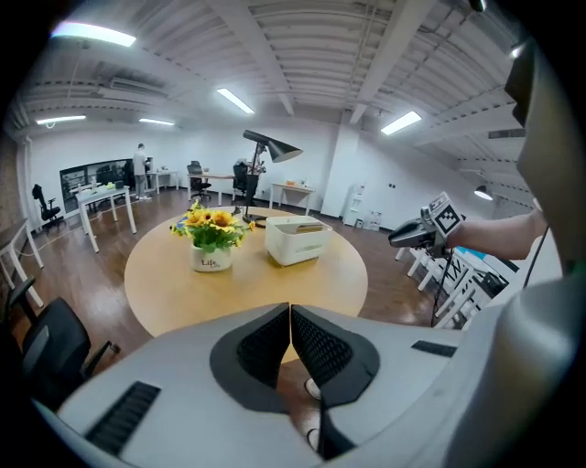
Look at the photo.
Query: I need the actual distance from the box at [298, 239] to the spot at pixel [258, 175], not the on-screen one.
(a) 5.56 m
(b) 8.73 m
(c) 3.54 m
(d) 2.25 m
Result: c
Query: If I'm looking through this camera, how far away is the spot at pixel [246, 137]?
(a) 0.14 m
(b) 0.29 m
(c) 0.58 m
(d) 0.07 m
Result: c
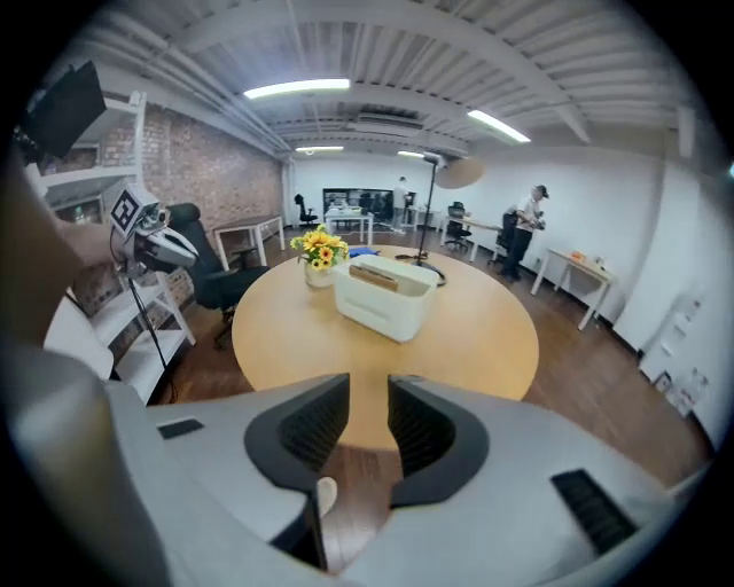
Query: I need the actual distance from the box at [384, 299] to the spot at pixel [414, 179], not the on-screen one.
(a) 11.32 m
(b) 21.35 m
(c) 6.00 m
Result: c
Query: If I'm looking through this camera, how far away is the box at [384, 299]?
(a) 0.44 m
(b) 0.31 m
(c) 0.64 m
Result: b
